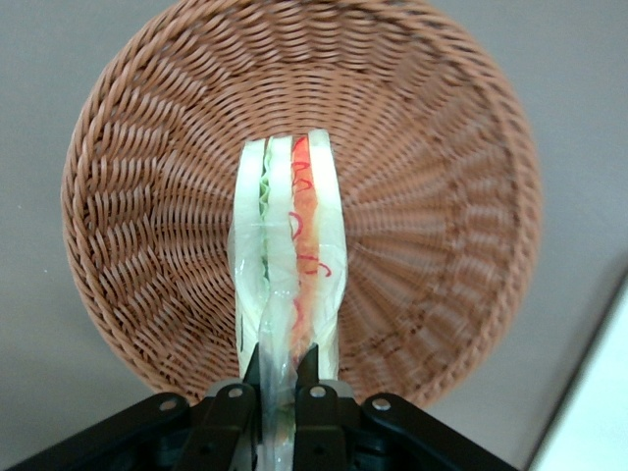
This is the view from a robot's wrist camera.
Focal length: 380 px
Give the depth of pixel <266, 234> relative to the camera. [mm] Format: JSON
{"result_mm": 171}
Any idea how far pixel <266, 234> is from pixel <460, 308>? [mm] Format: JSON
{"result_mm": 165}
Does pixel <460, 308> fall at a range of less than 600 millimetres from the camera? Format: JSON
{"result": true}
